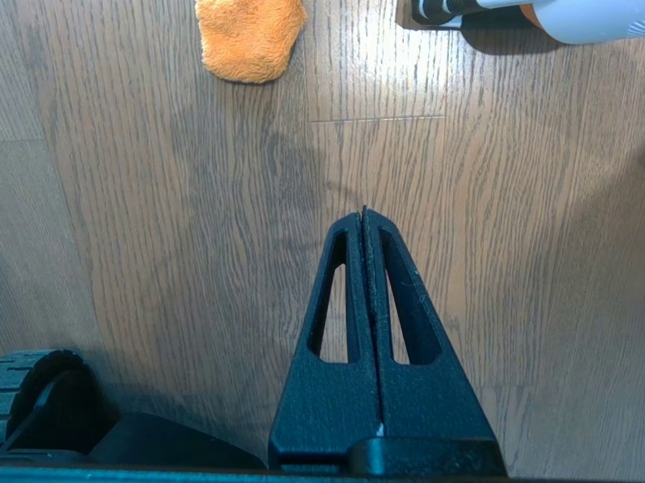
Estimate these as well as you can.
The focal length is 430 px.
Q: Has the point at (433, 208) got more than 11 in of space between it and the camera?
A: Yes
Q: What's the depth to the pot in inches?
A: No pot visible
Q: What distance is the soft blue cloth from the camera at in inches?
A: Soft blue cloth not found
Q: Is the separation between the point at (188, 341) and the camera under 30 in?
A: Yes
